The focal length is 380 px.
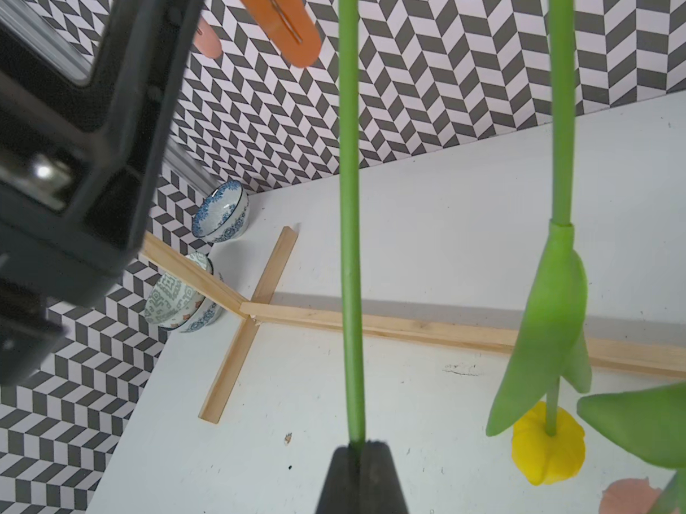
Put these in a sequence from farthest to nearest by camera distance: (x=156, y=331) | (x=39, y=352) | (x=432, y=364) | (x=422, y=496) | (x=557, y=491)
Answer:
1. (x=156, y=331)
2. (x=432, y=364)
3. (x=422, y=496)
4. (x=557, y=491)
5. (x=39, y=352)

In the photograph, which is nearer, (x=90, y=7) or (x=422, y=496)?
(x=422, y=496)

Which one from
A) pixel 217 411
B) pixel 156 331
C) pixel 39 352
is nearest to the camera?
pixel 39 352

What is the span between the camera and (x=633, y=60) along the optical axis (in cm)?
36.1

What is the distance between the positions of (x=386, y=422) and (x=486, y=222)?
219 mm

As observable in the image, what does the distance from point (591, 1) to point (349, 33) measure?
37.7 cm

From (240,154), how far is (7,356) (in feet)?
2.060

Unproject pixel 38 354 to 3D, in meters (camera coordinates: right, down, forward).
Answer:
(-0.060, 0.018, 0.074)

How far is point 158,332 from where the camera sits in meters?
0.714

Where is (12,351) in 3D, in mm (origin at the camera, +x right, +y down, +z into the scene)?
(-62, 17, 70)

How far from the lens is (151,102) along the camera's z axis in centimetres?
7.5

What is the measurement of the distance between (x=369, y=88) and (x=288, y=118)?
141mm

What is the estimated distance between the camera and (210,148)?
66.9 cm

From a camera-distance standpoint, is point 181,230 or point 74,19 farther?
point 181,230

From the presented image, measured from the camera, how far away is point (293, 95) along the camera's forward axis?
0.518m

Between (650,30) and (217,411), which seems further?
(217,411)

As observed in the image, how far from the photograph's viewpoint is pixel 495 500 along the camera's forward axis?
11.44 inches

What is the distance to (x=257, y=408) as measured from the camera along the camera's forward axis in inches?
17.47

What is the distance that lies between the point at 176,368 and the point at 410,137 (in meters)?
0.465

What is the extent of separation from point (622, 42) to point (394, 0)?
216 millimetres

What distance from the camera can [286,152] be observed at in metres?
0.616

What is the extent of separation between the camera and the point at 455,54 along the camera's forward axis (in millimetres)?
407

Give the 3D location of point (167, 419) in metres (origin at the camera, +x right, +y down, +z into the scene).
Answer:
(-0.240, 0.208, 0.520)
